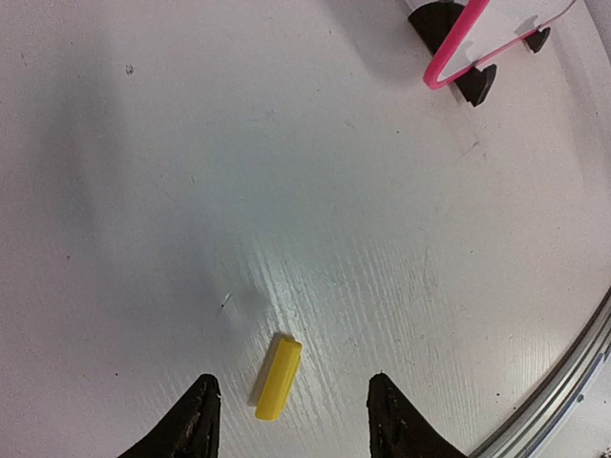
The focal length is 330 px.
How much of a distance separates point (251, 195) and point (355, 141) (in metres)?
0.063

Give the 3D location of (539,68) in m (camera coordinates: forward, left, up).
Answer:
(0.244, -0.250, 0.160)

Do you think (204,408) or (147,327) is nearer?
(204,408)

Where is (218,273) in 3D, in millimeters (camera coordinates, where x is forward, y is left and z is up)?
(142, 36, -23)

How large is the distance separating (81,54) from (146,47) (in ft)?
0.112

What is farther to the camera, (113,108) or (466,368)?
(466,368)

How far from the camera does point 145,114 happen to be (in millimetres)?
132

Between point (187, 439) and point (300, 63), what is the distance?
0.168 meters

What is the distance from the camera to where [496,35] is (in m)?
0.146

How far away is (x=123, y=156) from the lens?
129 mm

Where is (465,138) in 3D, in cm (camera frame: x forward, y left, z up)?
(19.5, -11.4, 5.7)

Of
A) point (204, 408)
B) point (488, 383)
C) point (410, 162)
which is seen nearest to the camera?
point (204, 408)

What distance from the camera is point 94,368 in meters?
0.121

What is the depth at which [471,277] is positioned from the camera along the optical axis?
194mm

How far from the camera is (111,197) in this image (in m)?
0.127

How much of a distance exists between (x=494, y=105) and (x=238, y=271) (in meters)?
0.221

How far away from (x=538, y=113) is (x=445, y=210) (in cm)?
17.3

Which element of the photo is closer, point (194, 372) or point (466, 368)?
point (194, 372)

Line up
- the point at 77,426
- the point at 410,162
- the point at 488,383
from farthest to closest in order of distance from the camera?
the point at 488,383 > the point at 410,162 > the point at 77,426

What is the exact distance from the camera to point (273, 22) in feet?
0.500

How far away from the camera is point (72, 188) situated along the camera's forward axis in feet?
0.396

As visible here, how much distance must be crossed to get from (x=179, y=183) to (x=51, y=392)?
0.124 m

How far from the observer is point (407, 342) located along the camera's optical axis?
17.6 centimetres
